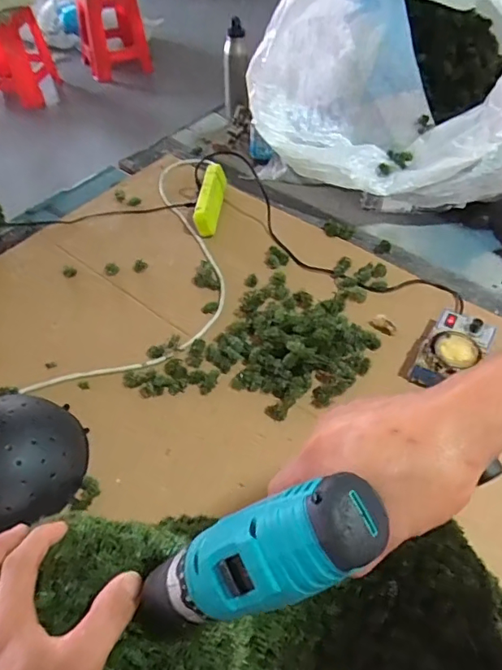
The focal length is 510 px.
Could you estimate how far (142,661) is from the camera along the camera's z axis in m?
0.323

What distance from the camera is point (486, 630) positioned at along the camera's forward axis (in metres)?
0.497

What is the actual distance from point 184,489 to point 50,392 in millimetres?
280

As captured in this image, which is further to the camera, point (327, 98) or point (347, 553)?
point (327, 98)

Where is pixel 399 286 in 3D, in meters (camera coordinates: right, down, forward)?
(0.283, -0.092, 0.974)

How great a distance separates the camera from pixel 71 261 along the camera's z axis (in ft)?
3.346

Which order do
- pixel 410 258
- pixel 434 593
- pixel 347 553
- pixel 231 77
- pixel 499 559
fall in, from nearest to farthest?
pixel 347 553 → pixel 434 593 → pixel 499 559 → pixel 410 258 → pixel 231 77

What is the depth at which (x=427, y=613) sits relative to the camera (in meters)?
0.471

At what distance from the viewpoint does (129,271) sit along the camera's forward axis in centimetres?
100.5

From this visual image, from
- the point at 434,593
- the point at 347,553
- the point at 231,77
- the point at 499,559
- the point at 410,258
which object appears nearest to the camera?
the point at 347,553

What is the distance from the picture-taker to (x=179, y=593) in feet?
0.950

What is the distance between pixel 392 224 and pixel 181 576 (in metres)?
0.989

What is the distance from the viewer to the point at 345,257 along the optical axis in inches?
40.29

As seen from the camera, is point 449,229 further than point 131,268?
Yes

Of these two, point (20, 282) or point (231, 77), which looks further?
point (231, 77)

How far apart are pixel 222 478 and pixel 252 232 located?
557mm

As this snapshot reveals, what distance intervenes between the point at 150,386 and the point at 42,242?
0.455m

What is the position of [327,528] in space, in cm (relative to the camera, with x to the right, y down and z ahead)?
(3.3, 8.2, 21.8)

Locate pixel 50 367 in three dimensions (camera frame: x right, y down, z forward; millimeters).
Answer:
(-338, 54, 860)

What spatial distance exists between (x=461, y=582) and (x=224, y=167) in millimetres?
992

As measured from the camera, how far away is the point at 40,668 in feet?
0.924

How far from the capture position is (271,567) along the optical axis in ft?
0.771

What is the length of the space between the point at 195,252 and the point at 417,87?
56.2 centimetres
